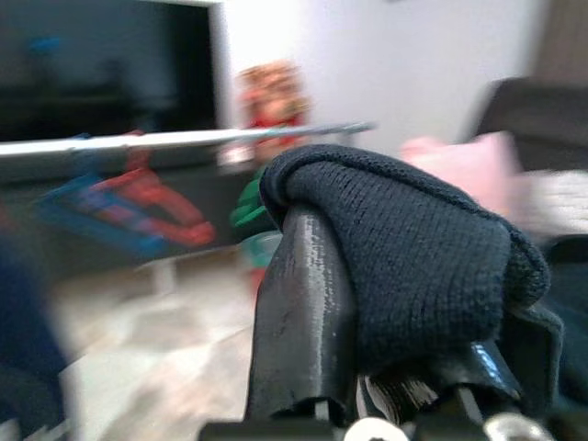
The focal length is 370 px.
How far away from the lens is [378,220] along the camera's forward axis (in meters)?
0.060

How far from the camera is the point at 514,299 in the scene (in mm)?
72

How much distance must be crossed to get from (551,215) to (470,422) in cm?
99.1

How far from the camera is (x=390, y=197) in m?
0.063

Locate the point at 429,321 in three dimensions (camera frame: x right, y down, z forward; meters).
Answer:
(0.023, 0.018, 0.063)

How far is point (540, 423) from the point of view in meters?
0.070

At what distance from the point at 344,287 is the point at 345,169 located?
0.071 feet

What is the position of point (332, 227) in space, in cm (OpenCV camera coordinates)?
(0.7, 0.2, 6.6)

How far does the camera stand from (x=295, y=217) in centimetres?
7.2

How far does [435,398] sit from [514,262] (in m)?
0.031

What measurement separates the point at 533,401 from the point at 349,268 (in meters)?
0.065

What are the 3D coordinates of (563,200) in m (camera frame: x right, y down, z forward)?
(0.633, -0.032, 0.869)

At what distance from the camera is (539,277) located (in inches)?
2.65

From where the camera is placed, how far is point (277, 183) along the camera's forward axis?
79 millimetres

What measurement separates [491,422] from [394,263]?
1.49 inches

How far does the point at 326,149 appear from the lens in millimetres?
72

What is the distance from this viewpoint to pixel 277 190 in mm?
80
